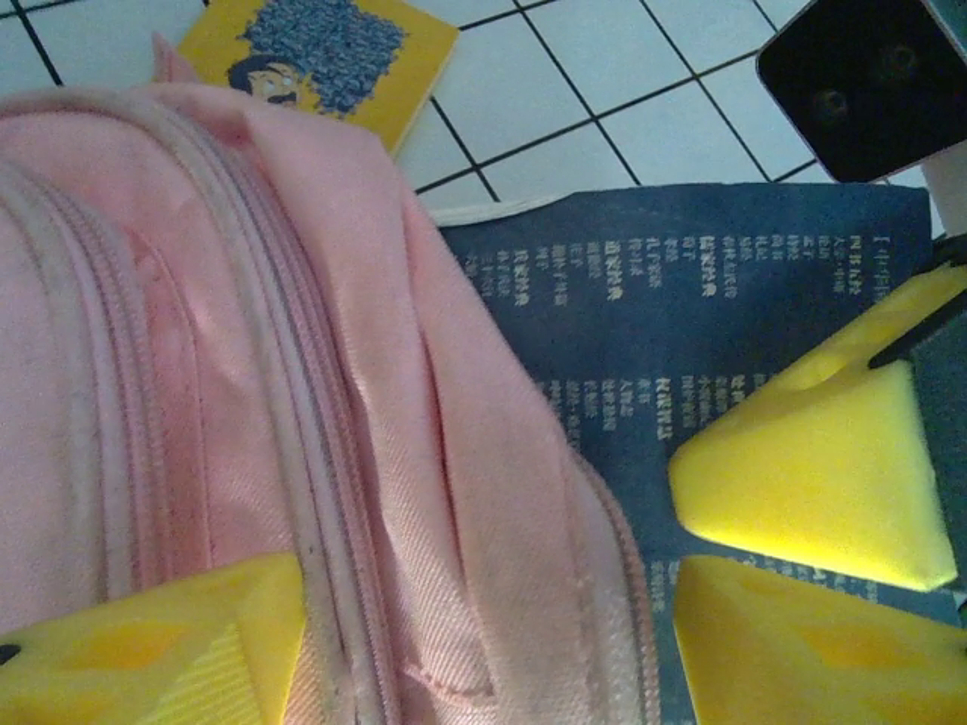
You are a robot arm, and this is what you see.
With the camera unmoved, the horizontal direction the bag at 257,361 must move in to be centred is right.
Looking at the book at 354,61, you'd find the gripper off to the right in this shot.
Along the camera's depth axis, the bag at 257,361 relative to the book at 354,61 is closer.
